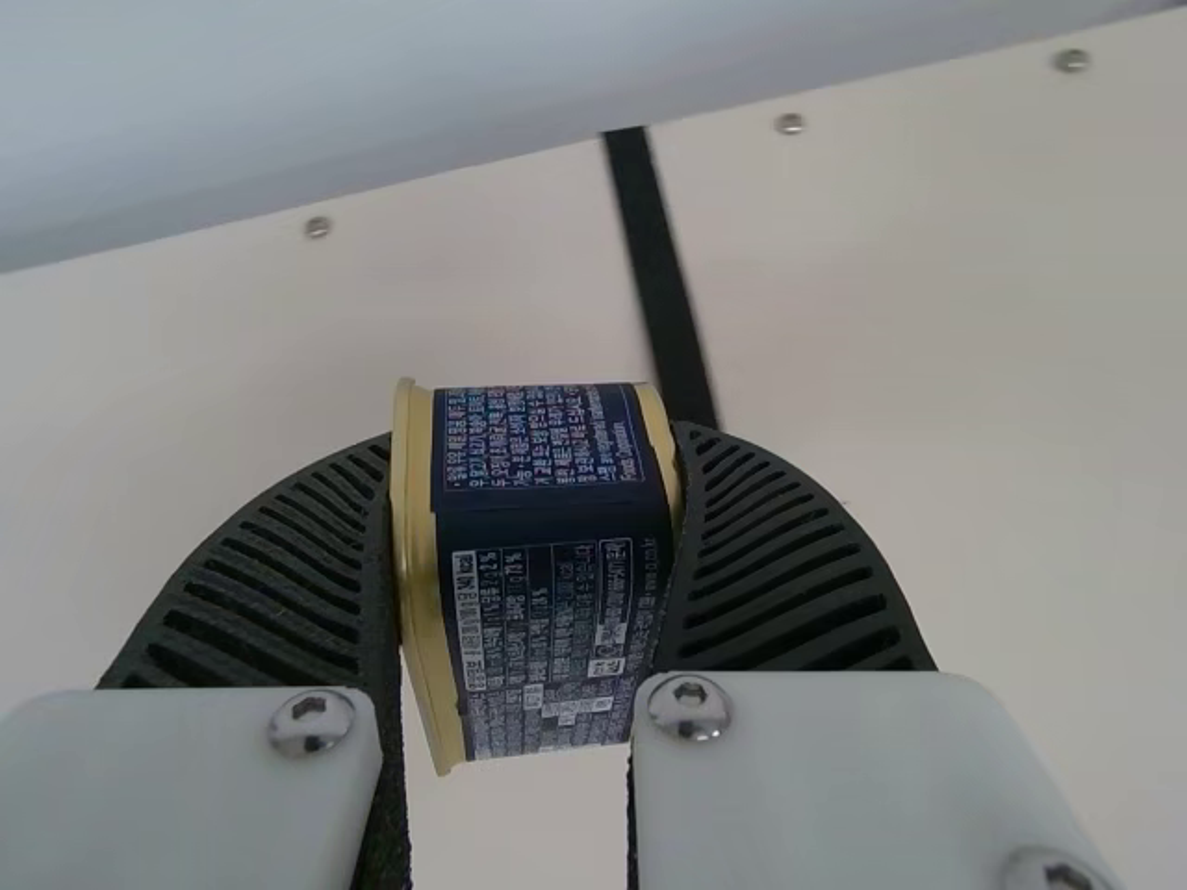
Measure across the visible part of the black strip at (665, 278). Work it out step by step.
Physical size ≈ 2.2 cm
Edge pixels: (637, 285), (682, 275)
Size in pixels = √((682 - 637)² + (285 - 275)²) = 46 px
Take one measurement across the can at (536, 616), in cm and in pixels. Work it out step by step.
Physical size ≈ 6.3 cm
Edge pixels: (536, 386), (536, 751)
Size in pixels = 751 - 386 = 365 px
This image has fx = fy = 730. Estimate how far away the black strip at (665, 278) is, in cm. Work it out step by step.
Depth = focal length · physical size / size in pixels = 730 · 2.2 / 46 = 34.9 cm
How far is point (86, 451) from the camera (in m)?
0.363
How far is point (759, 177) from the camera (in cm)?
35.9
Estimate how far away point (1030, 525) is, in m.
0.280
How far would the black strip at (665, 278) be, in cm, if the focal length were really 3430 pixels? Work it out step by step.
Depth = focal length · physical size / size in pixels = 3430 · 2.2 / 46 = 164.0 cm
